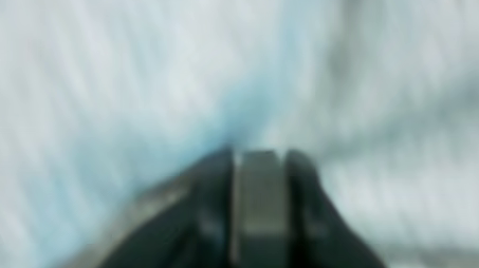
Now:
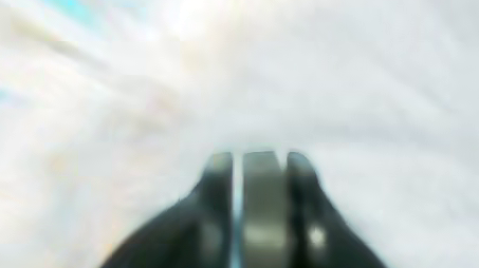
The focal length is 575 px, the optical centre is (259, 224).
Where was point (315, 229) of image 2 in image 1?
on the gripper
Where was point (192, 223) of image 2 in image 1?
on the gripper
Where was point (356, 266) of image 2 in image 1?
on the gripper
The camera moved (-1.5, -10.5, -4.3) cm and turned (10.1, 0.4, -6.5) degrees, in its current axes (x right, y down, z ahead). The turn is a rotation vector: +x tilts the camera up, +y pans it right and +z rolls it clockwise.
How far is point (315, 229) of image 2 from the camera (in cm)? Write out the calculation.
Same point in image 1: it moves with the camera, so can't triangulate
Depth by eye ~ 9.5 cm
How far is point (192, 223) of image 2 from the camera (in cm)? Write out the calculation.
Same point in image 1: it moves with the camera, so can't triangulate
Depth by eye ~ 9.5 cm
